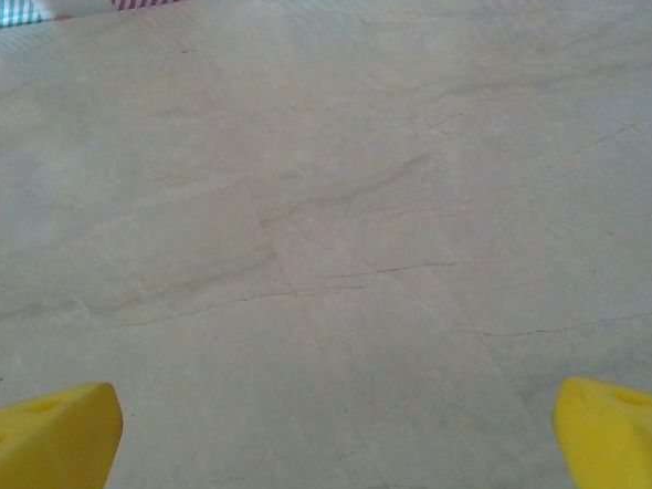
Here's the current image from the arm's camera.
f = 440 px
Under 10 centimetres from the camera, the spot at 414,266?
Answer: No
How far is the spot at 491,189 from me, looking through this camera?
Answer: 20.6 centimetres
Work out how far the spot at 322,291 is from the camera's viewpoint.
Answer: 18.9 centimetres
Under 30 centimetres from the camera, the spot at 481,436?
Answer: Yes
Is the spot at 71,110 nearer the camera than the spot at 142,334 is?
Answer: No
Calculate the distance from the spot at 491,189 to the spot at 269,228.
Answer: 10.9 centimetres
